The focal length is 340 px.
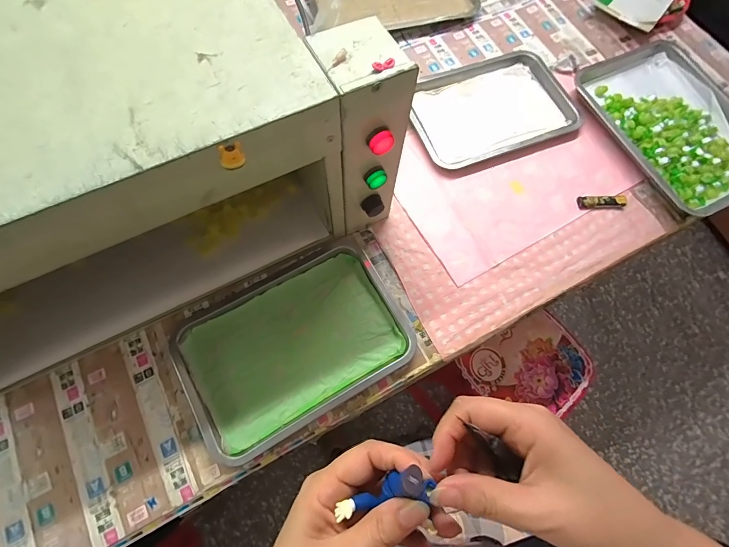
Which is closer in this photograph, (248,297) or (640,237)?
(248,297)

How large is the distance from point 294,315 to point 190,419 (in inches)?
7.72

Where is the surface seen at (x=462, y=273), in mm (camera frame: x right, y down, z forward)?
(156, 0, 548)

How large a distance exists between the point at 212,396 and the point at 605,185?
2.377 ft

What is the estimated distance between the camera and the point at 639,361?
120.5cm

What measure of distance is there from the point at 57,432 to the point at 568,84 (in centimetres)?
99.6

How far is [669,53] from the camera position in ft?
2.238

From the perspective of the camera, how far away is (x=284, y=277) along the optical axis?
0.537 meters

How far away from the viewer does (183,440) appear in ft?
1.495

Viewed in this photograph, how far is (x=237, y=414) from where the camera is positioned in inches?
18.29

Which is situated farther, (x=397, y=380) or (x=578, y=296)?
(x=578, y=296)

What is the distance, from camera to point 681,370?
3.938ft

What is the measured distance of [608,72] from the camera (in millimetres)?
684

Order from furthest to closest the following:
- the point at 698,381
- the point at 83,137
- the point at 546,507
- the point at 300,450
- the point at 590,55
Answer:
the point at 698,381, the point at 300,450, the point at 590,55, the point at 83,137, the point at 546,507

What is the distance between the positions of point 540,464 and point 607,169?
0.638 metres

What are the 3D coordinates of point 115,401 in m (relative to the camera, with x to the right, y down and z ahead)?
(-0.342, 0.175, 0.472)

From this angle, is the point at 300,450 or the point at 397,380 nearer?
the point at 397,380

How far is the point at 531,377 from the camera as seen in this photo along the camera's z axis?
0.757 metres

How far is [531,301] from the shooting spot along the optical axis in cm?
53.6

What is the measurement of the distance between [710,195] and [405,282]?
55.9 centimetres

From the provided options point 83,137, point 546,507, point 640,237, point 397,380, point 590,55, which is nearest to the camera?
point 546,507

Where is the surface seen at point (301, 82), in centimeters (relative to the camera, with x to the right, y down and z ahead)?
(-5.7, -17.1, 30.8)

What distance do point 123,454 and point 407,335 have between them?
409 millimetres
